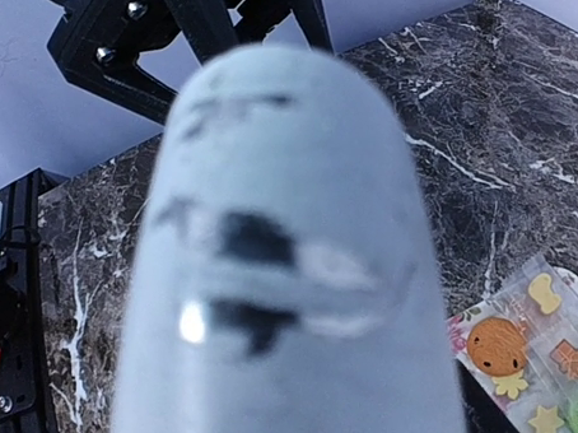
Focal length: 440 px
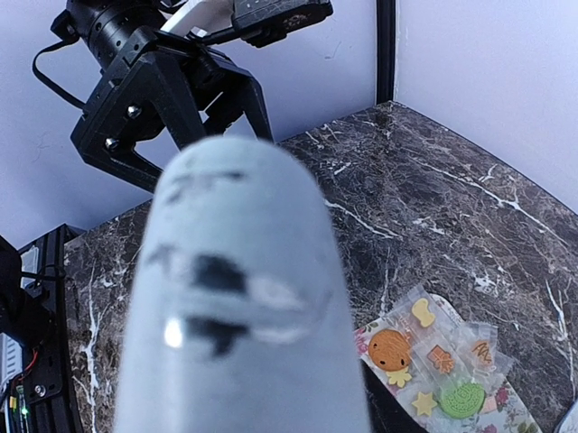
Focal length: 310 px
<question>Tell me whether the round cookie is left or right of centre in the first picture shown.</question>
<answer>Right.</answer>
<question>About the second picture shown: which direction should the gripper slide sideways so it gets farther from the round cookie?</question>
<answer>Left.</answer>
